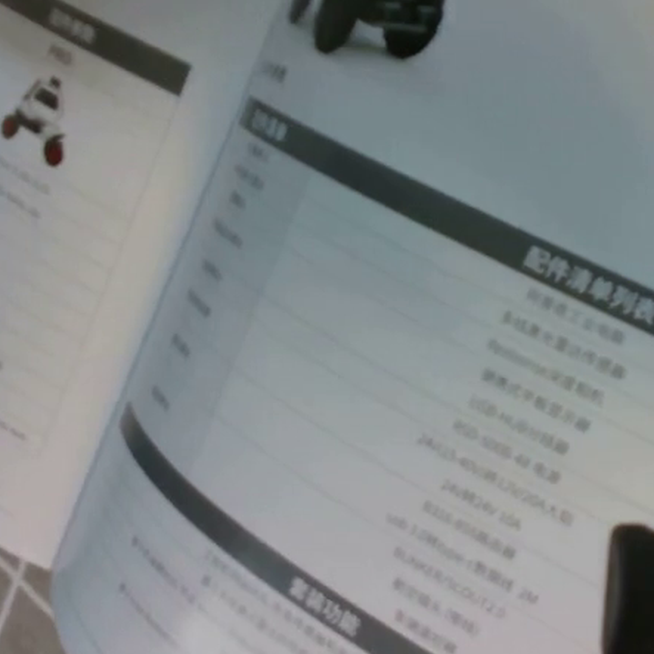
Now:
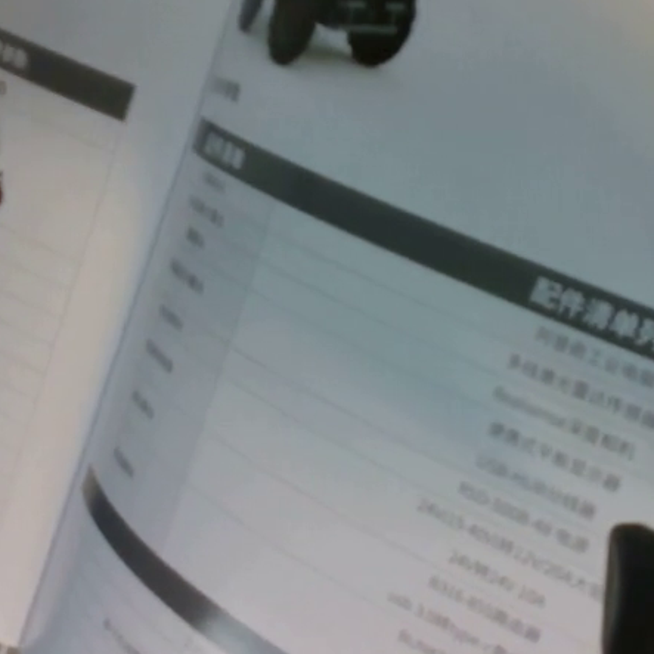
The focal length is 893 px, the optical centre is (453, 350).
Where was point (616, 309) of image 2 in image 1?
[594, 276]
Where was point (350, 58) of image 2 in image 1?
[384, 50]
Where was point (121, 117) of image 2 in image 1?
[177, 92]
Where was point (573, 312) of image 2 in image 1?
[558, 277]
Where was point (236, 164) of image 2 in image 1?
[279, 137]
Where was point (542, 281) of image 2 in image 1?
[534, 249]
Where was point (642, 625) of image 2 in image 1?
on the gripper
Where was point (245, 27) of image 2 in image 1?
[294, 19]
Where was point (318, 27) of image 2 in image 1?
[358, 22]
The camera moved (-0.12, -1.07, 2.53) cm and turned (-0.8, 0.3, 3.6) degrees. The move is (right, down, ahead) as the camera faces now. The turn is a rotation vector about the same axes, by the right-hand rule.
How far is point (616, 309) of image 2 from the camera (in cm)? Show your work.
Match in image 1: (594, 276)
Lens distortion: small
With the camera's turn undone = (594, 276) rotated by (0.8, -0.3, -3.6) degrees = (584, 255)
Disparity in y = 255 - 309 = -54 px
Pixels from centre = 255 - 350 = -95 px
Depth = (focal length * move down - pixels from centre * move ahead) / disparity = (893 * (-1.07) - (-95) * 2.53) / (-54) = (-955.51 - (-240.35)) / (-54) = -715.16 / (-54) = 13.2 cm
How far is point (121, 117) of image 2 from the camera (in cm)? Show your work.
Match in image 1: (177, 92)
Lens distortion: small
With the camera's turn undone = (177, 92) rotated by (0.8, -0.3, -3.6) degrees = (155, 96)
Disparity in x = 155 - 121 = 34 px
Pixels from centre = 155 - 453 = -298 px
Depth = (focal length * move right - pixels from centre * move ahead) / disparity = (893 * (-0.12) - (-298) * 2.53) / 34 = (-107.16 - (-753.94)) / 34 = 646.78 / 34 = 19.0 cm
